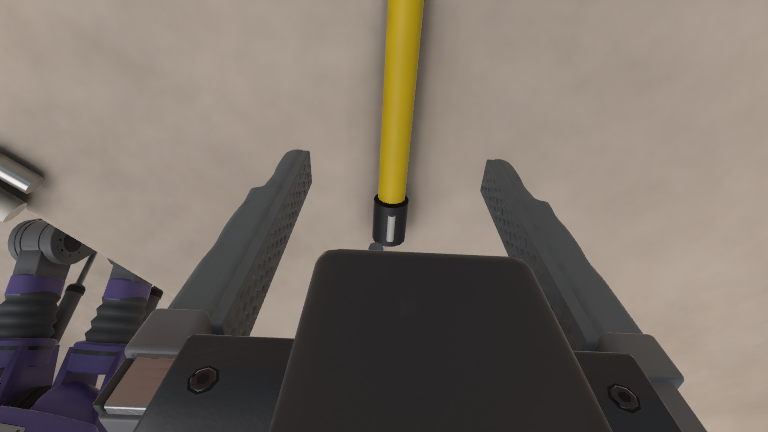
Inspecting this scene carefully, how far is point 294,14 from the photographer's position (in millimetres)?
209

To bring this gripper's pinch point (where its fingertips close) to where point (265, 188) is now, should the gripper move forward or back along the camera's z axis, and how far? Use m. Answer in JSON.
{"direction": "back", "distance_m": 0.039}

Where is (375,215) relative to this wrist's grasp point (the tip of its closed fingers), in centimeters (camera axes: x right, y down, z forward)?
(-1.3, 2.1, 9.5)

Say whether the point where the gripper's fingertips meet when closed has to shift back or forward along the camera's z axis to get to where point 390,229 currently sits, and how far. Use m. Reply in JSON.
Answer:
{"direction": "forward", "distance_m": 0.091}

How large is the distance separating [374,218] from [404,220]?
0.022m

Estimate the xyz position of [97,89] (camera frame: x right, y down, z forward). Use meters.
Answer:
(-0.190, -0.084, 0.235)

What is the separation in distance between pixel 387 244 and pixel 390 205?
0.032 meters

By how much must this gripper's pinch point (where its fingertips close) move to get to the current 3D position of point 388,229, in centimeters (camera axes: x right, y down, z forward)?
(-0.3, 3.1, 9.1)

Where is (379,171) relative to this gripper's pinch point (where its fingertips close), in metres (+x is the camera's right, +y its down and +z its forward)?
(-0.009, -0.010, 0.082)

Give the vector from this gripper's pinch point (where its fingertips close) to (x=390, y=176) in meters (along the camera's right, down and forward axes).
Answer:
(-0.002, -0.006, 0.074)

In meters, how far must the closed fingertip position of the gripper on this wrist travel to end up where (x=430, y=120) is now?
0.091

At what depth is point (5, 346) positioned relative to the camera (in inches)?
25.60

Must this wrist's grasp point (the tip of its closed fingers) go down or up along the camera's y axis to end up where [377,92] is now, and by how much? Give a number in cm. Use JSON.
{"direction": "up", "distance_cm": 6.0}

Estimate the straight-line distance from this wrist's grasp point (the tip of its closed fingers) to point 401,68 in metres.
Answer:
0.075

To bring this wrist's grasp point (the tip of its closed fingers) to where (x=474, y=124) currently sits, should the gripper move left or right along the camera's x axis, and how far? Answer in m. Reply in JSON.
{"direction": "right", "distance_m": 0.056}

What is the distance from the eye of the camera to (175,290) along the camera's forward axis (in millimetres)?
335

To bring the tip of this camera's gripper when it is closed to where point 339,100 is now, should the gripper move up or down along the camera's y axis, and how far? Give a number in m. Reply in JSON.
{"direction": "up", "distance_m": 0.056}

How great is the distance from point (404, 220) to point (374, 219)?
2.2cm

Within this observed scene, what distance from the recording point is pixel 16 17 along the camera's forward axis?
0.697 ft

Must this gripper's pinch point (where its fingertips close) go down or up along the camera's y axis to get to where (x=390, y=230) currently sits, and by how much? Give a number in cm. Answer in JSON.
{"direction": "down", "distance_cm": 3.2}
